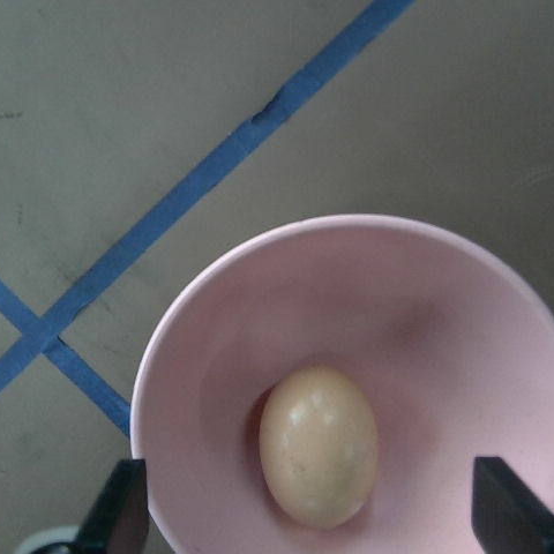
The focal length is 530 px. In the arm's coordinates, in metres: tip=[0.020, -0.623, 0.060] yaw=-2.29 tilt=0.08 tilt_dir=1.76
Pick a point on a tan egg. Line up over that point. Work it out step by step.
Tan egg: pixel (316, 427)
Going straight down, the gripper lands at: (304, 439)
Offset right in the picture ~ 0.004 m
Offset up in the picture ~ 0.003 m
Picture right, in the arm's axes = (cos(yaw), sin(yaw)) = (cos(-2.29), sin(-2.29)) = (-0.659, -0.752)
Picture up, in the arm's axes = (-sin(yaw), cos(yaw)) = (0.752, -0.659)
Move = offset right * picture right + offset up * picture up = 0.004 * (-0.659, -0.752) + 0.003 * (0.752, -0.659) = (0.000, -0.005) m
Target = tip + move = (0.020, -0.623) + (0.000, -0.005) = (0.020, -0.628) m
Length of the move = sqrt(0.000**2 + (-0.005)**2) = 0.005 m
Lined up before moving (within 0.02 m)? 0.005 < 0.02, so yes
